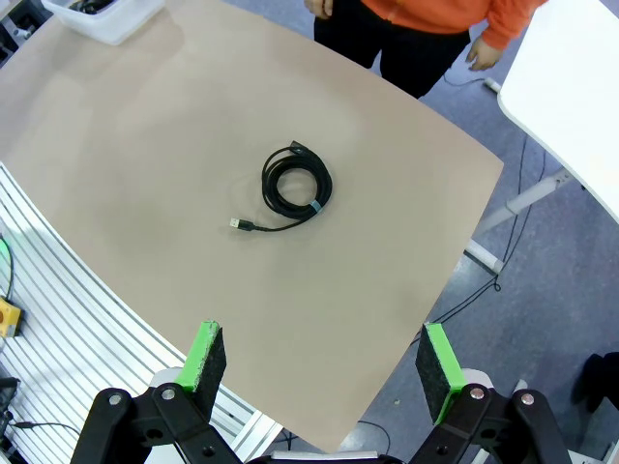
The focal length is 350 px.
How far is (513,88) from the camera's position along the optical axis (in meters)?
0.659

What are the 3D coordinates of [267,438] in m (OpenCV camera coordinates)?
(-0.080, 0.376, 0.591)

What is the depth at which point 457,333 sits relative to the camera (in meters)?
1.402

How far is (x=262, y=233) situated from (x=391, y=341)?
257mm

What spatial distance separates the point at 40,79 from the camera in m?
0.598

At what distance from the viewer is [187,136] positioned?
22.45 inches

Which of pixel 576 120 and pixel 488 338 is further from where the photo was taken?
pixel 488 338

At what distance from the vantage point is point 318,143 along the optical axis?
57.8 centimetres

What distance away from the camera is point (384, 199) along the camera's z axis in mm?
560

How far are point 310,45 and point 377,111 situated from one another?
0.200 m

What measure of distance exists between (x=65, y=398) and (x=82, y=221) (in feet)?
1.331

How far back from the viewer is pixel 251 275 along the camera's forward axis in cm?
52.1

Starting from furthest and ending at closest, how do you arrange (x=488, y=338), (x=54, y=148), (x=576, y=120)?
(x=488, y=338) → (x=576, y=120) → (x=54, y=148)

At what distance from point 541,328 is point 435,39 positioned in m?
1.399

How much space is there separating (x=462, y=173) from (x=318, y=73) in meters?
0.324

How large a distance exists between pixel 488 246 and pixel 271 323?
1.335 metres

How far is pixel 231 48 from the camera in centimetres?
62.3

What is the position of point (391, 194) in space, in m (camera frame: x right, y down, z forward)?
(0.133, -0.074, 0.563)

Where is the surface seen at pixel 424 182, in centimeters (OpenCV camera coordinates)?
(19.4, -9.9, 57.2)

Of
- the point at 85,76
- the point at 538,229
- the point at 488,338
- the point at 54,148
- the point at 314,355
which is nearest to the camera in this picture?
the point at 314,355

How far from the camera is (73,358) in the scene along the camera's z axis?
0.599 meters

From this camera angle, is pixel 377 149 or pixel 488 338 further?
pixel 488 338
